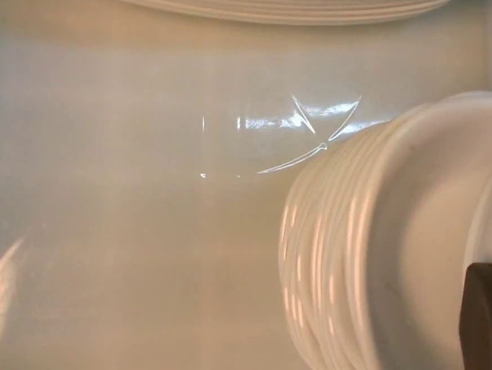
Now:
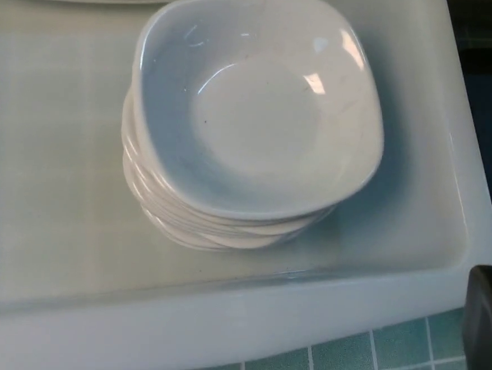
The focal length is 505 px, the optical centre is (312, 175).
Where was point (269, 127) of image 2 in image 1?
out of view
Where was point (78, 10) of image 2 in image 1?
[201, 20]
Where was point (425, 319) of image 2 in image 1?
out of view
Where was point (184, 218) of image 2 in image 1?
out of view
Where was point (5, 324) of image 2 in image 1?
out of view
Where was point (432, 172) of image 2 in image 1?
out of view
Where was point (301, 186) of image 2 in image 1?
out of view
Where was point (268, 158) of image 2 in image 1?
out of view
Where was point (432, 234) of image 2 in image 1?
out of view
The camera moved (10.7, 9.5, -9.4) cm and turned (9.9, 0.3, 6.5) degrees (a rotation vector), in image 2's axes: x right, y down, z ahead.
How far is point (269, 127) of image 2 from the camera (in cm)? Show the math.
Match in image 1: out of view, so can't triangulate
Depth ≈ 28.6 cm
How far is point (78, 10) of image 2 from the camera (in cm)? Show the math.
Match in image 1: (201, 20)
Lens distortion: small
Without the rotation = (201, 20) rotated by (-9.9, -0.3, -6.5) degrees = (191, 124)
Parallax in y = 124 − 10 = 114 px
Pixels from centre = 124 − 175 = -51 px
Depth = (focal length × move down − pixels from centre × move ahead) ÷ parallax = (505 × 9.5 − (-51) × (-9.4)) ÷ 114 = (4797.5 − 479.4) ÷ 114 = 4318.1 ÷ 114 = 37.9 cm
